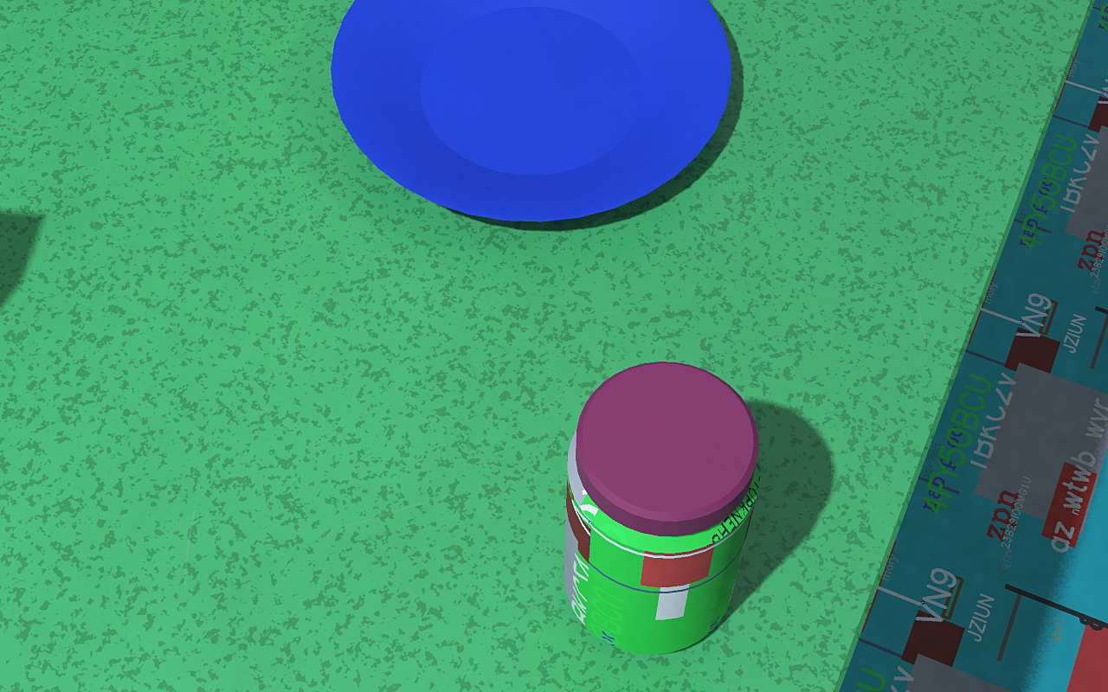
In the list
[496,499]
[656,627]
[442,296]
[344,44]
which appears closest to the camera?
[656,627]

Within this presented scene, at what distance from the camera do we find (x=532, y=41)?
2.521ft

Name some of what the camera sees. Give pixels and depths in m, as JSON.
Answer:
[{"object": "jar", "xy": [658, 505], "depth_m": 0.516}]

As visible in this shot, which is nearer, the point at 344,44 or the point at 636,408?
the point at 636,408

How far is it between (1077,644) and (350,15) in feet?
3.257

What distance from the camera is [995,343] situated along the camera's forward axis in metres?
1.625

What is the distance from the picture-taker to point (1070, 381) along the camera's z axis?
1602 mm

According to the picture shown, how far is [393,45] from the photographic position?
757mm

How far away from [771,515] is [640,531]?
0.427ft

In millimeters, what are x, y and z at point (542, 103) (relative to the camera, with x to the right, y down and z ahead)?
(-5, -112, 748)

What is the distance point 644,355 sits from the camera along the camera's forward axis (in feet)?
2.231

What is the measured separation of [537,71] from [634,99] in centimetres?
4.8

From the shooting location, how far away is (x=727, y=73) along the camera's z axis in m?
0.735

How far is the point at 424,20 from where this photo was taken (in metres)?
0.768

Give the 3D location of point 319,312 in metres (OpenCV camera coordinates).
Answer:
(-0.099, -0.014, 0.690)

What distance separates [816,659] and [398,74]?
12.94 inches

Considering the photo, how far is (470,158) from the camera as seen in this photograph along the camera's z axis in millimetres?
730

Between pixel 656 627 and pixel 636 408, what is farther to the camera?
pixel 656 627
